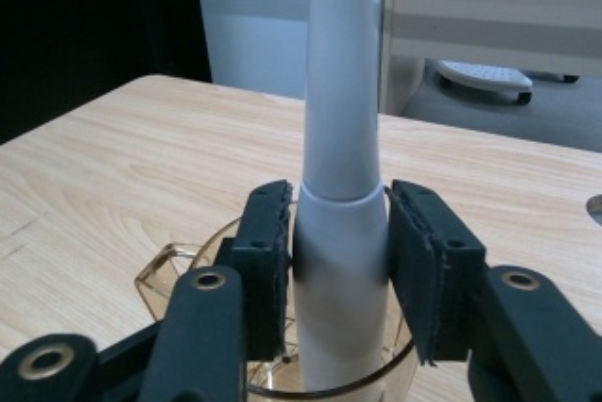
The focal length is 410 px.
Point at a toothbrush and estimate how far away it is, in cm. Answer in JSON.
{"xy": [340, 104], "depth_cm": 7.7}
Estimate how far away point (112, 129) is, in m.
0.43
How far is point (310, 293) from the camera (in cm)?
9.3
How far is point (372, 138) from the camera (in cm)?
8.2
